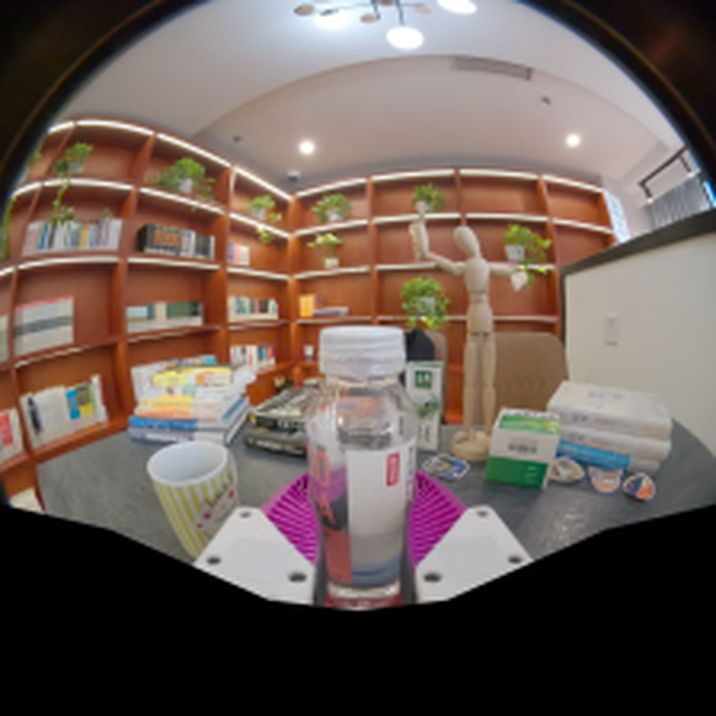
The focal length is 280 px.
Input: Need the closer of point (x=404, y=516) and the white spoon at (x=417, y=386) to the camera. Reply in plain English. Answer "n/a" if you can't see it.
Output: n/a
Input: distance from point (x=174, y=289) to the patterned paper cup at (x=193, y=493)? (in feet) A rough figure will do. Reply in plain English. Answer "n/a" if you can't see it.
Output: Roughly 6 feet.
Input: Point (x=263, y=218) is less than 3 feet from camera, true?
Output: nope
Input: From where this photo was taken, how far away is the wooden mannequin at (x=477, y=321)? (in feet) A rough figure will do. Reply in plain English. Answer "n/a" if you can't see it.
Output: 1 foot from the camera.
